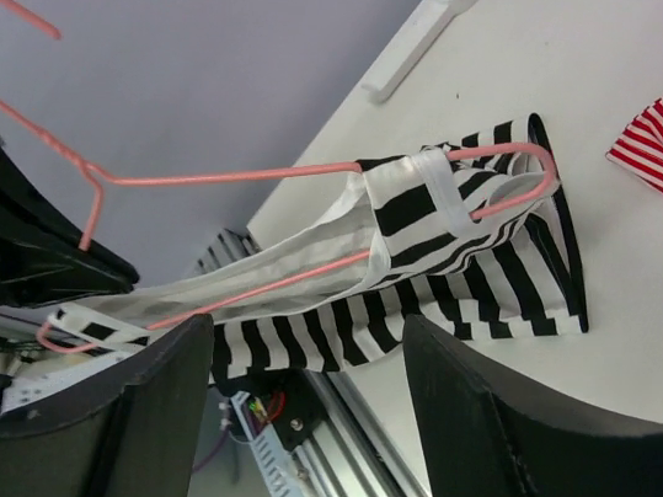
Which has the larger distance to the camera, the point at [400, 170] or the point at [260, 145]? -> The point at [260, 145] is the more distant one.
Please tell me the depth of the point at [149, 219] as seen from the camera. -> 76.0 cm, roughly.
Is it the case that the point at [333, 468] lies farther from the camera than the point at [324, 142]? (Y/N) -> N.
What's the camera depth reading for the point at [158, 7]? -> 60.5 cm, roughly.
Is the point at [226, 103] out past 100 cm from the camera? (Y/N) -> N.
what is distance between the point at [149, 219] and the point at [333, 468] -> About 47.7 cm apart.
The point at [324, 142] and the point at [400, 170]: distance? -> 53.2 cm or so.
